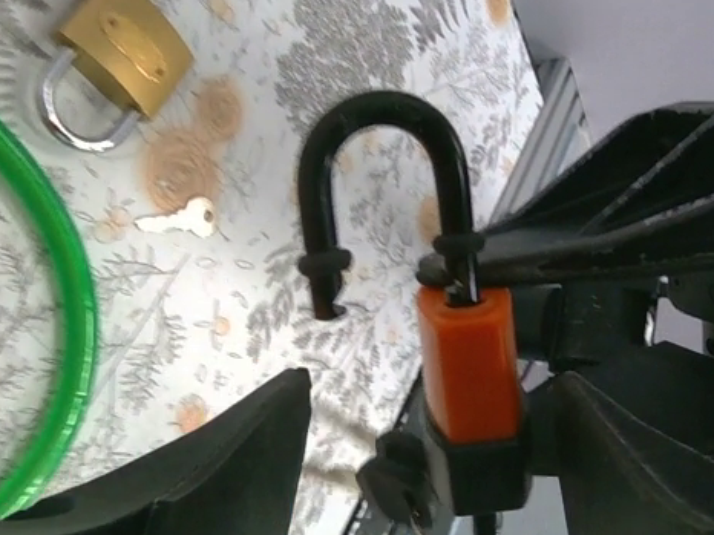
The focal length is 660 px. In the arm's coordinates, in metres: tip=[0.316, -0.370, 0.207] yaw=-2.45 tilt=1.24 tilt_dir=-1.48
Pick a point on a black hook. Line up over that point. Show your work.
Black hook: pixel (397, 109)
Going straight down, the gripper lands at: (1, 343)
Gap right in the picture ~ -0.032 m (measured in the arm's xy plane; from this camera angle, the point appears right of the landing spot)
Gap up in the picture ~ 0.050 m
Picture right, in the arm's axes = (cos(yaw), sin(yaw)) = (cos(-2.45), sin(-2.45)) = (-0.770, -0.638)
Picture up, in the arm's axes = (-sin(yaw), cos(yaw)) = (0.638, -0.770)
Move = gap right * picture right + gap up * picture up = -0.032 * (-0.770, -0.638) + 0.050 * (0.638, -0.770) = (0.057, -0.018) m
Goal = tip + move = (0.316, -0.370) + (0.057, -0.018) = (0.373, -0.388) m
Length of the move = sqrt(0.057**2 + (-0.018)**2) = 0.060 m
Lined up before the move (within 0.02 m)? 0.060 >= 0.02, so no
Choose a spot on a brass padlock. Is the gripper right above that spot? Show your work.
Brass padlock: pixel (118, 39)
Going straight down, the gripper lands at: (1, 343)
Gap right in the picture ~ 0.031 m
Gap up in the picture ~ 0.124 m
Picture right, in the arm's axes = (cos(yaw), sin(yaw)) = (cos(-2.45), sin(-2.45)) = (-0.770, -0.638)
Picture up, in the arm's axes = (-sin(yaw), cos(yaw)) = (0.638, -0.770)
Move = gap right * picture right + gap up * picture up = 0.031 * (-0.770, -0.638) + 0.124 * (0.638, -0.770) = (0.055, -0.115) m
Goal = tip + move = (0.316, -0.370) + (0.055, -0.115) = (0.371, -0.485) m
Length of the move = sqrt(0.055**2 + (-0.115)**2) = 0.127 m
Lined up (within 0.02 m)? 0.127 >= 0.02, so no
